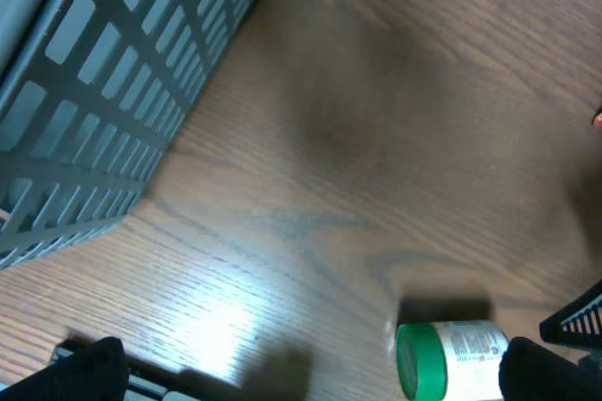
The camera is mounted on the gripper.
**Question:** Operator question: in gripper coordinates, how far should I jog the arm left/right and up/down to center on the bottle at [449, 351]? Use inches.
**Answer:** 4.4 inches right, 6.4 inches down.

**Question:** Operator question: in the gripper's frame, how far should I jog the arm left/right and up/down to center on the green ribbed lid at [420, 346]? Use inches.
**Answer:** 3.6 inches right, 6.4 inches down.

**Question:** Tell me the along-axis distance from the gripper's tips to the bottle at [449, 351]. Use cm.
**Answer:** ~16.6 centimetres.

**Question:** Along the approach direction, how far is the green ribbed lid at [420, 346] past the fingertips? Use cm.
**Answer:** ~17.3 centimetres.

